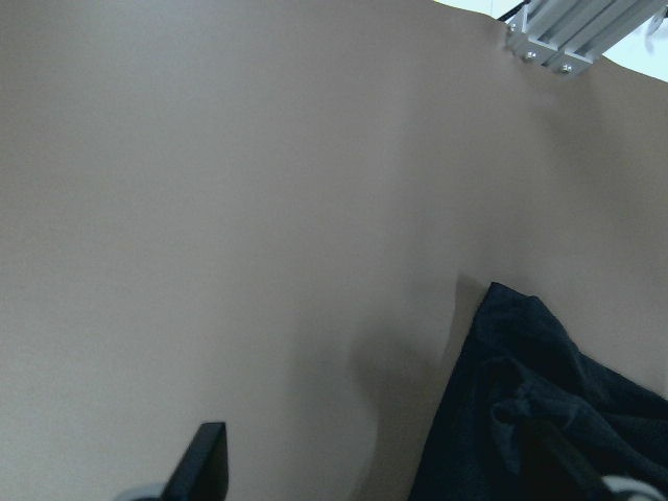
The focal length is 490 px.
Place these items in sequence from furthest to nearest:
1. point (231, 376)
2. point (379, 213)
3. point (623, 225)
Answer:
point (623, 225), point (379, 213), point (231, 376)

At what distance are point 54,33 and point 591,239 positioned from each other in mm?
433

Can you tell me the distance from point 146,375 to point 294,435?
0.095 m

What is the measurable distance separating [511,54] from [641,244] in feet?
0.641

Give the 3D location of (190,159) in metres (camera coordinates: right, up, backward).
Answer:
(-0.099, 0.065, -0.335)

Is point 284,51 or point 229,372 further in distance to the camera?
point 284,51

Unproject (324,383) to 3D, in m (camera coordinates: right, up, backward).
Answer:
(-0.007, -0.083, -0.308)

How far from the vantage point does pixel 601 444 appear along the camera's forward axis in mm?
319

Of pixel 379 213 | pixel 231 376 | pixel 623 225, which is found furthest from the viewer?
pixel 623 225

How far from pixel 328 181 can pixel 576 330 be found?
0.218 metres

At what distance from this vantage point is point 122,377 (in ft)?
0.918

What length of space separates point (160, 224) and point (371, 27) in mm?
228

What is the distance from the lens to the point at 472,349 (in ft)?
1.101

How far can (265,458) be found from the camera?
0.285 m

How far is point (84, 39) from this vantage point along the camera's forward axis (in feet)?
1.126

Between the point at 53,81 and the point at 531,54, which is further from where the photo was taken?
the point at 531,54

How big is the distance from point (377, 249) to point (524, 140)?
168 mm

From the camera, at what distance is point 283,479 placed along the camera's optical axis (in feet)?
0.933

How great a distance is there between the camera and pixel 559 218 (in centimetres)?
39.3

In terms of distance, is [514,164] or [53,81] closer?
[53,81]

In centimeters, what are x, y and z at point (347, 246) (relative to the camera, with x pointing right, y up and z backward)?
(0.9, 0.5, -34.1)

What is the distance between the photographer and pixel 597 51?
1.379ft

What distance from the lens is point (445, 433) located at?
31.0 centimetres
